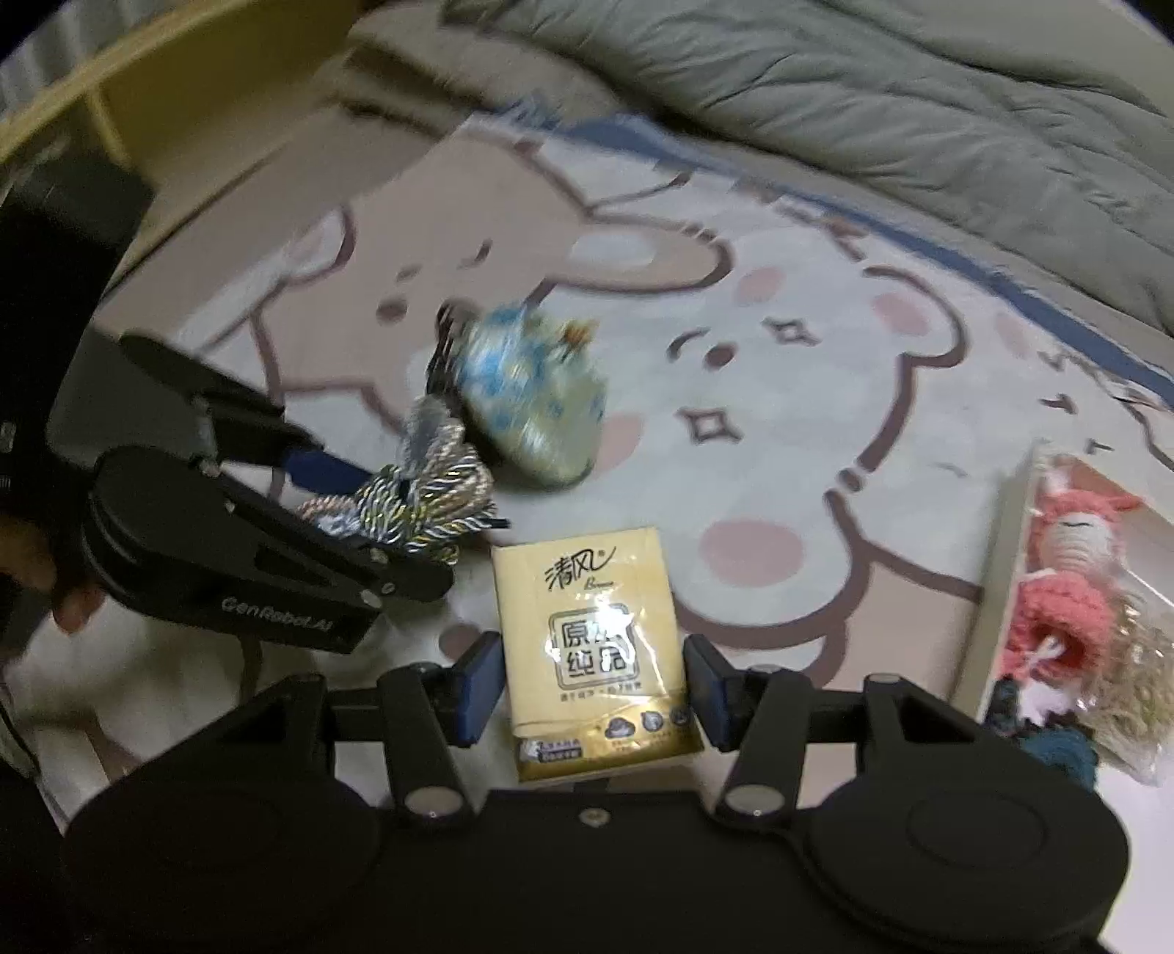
Could you tell me whether the yellow tissue pack at column 591, row 624 would fit into a gap 2 centimeters wide?
A) Yes
B) No
=> B)
what is distance of the pink crocheted doll at column 1063, row 579 to the camera
A) 10.2 centimeters
B) 5.7 centimeters
C) 18.5 centimeters
=> C)
Could you work out the distance between the yellow tissue pack at column 591, row 624 and the pink crocheted doll at column 1063, row 579?
A) 10.0 centimeters
B) 22.4 centimeters
C) 15.0 centimeters
=> B)
